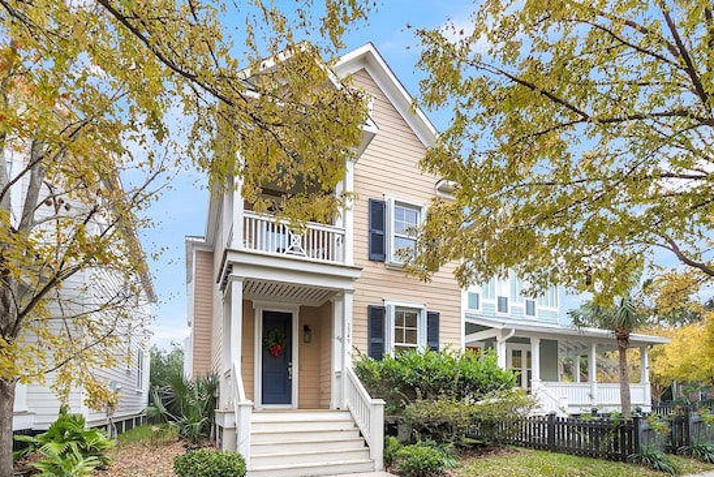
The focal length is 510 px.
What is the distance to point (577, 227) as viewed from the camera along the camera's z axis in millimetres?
6724

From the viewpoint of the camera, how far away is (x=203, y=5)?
4.82 metres

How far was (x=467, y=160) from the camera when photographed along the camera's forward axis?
6.69 m

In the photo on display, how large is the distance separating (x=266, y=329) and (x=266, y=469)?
4.40 metres

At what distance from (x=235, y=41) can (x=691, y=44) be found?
16.5 ft

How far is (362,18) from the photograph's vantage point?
16.0ft

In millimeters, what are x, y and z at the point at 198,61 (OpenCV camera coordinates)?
(-1427, -1589, 4645)

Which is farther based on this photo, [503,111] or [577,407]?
[577,407]

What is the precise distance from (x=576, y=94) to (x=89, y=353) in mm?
7389

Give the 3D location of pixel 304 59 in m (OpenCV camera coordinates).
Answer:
(-0.53, -1.81, 5.21)

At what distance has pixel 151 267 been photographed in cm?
858

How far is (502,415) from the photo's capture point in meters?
10.5

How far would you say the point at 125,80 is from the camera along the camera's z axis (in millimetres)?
4318

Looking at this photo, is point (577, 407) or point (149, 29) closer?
point (149, 29)

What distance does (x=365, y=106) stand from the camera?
545 cm

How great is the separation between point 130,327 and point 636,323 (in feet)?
48.5

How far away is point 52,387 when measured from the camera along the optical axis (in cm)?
673

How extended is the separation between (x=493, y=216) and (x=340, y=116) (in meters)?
3.33

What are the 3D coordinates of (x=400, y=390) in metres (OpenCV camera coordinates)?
(0.92, 3.18, 10.62)

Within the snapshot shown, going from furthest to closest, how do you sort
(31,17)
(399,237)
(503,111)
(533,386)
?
(533,386), (399,237), (503,111), (31,17)

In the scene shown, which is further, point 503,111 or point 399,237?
point 399,237

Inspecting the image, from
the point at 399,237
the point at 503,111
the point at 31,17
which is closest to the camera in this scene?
the point at 31,17

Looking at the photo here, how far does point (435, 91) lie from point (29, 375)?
5.52 metres
